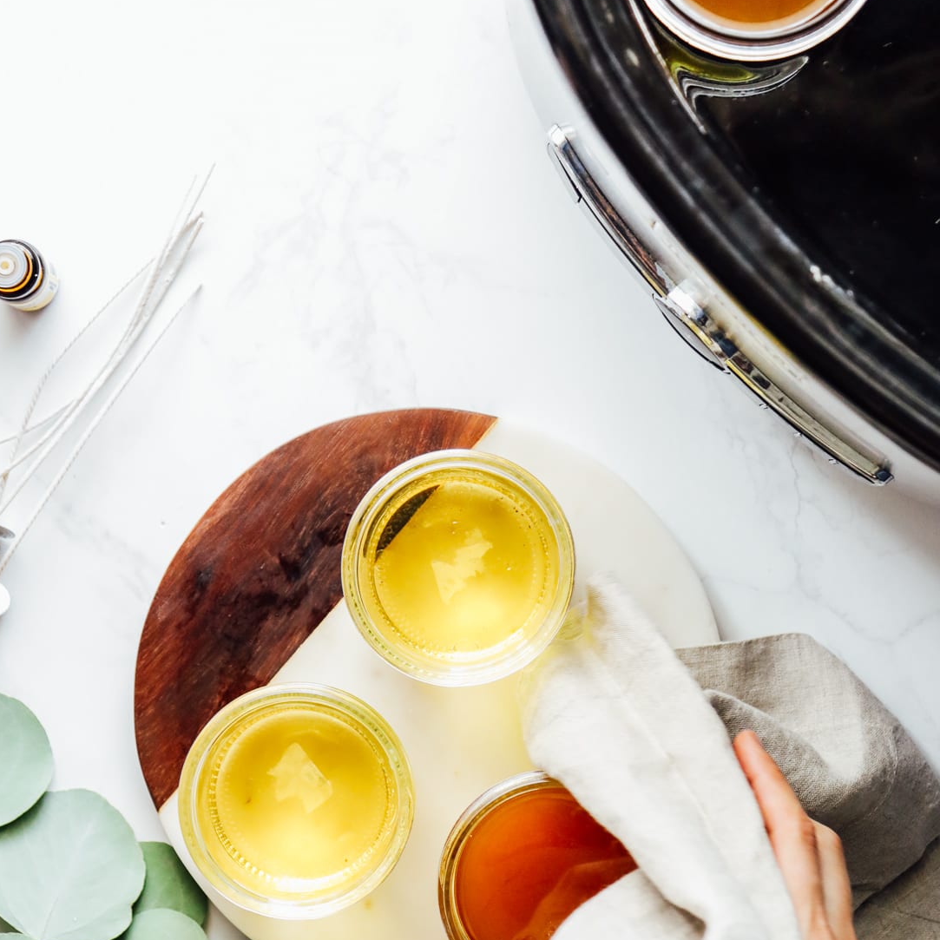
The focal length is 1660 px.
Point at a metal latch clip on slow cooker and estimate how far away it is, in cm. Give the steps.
Location: (700, 318)
Edge pixels: (547, 146), (871, 483)
Apparent size = √((871 − 547)² + (483 − 146)²) = 467 px
Real size ≈ 14.7 cm
Depth = focal length × real size / apparent size = 1660 × 14.7 / 467 = 52.3 cm
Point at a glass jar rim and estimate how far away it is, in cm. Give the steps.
Location: (478, 469)
Edge pixels: (434, 453), (481, 685)
Apparent size = √((481 − 434)² + (685 − 453)²) = 237 px
Real size ≈ 8.2 cm
Depth = focal length × real size / apparent size = 1660 × 8.2 / 237 = 57.4 cm
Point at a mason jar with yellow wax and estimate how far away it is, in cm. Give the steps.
Location: (297, 802)
Edge pixels: (219, 889), (375, 711)
Apparent size = √((375 − 219)² + (889 − 711)²) = 237 px
Real size ≈ 8.4 cm
Depth = focal length × real size / apparent size = 1660 × 8.4 / 237 = 58.8 cm
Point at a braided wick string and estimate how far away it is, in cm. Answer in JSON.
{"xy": [123, 341], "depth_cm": 62.2}
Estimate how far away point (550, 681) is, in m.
0.561
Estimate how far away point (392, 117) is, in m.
0.624
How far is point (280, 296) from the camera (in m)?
0.626
